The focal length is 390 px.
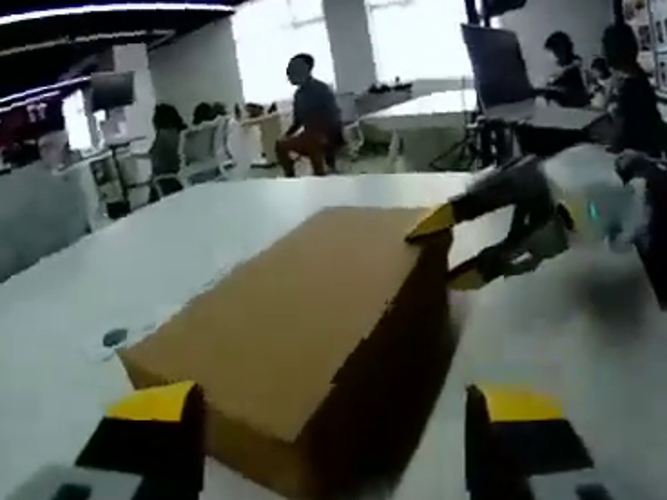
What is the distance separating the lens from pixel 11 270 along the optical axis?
74.0 centimetres

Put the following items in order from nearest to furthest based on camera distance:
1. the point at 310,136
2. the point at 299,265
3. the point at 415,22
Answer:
the point at 299,265, the point at 310,136, the point at 415,22

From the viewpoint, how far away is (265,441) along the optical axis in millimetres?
185

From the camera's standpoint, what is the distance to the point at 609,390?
238mm

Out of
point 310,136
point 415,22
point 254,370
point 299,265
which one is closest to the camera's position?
point 254,370

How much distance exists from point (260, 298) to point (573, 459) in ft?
0.878

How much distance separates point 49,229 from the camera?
2.790 ft

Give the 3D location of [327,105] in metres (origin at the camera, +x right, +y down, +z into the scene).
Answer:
(-0.055, -1.302, 3.287)

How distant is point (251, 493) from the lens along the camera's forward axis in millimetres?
229

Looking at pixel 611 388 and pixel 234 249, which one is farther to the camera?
pixel 234 249

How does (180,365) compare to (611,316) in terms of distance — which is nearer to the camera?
(180,365)

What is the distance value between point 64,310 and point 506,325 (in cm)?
64.0

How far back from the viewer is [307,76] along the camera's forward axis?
3.266m

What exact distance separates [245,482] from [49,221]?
986 mm

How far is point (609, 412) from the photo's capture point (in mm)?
220

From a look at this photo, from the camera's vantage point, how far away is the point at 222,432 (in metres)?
0.209

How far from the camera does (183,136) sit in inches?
108.57

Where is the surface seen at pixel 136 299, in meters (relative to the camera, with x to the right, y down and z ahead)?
(-0.297, 0.080, 0.522)

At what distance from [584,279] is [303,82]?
3.342 meters

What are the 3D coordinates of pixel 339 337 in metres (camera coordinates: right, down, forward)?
(0.004, 0.057, 0.242)

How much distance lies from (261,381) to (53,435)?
10.71 inches

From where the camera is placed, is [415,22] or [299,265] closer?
[299,265]

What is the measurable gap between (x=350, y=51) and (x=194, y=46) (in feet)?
8.808
